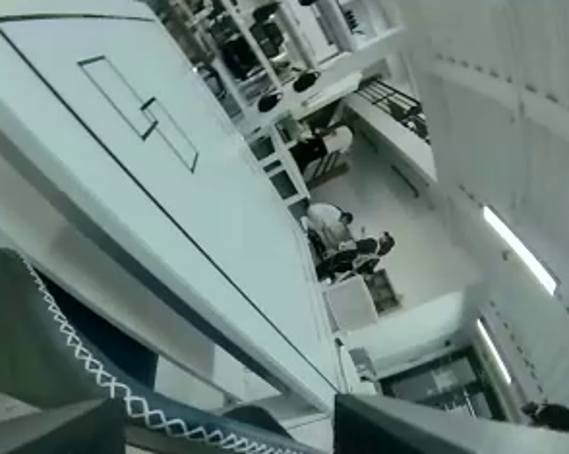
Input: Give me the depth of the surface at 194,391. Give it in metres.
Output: About 1.20 meters.
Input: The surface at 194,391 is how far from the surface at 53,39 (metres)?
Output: About 1.41 meters.
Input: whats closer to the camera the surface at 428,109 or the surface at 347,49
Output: The surface at 347,49.
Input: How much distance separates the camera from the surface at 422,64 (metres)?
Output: About 3.31 meters.
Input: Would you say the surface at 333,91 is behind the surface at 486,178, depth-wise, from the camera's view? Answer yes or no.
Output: Yes.
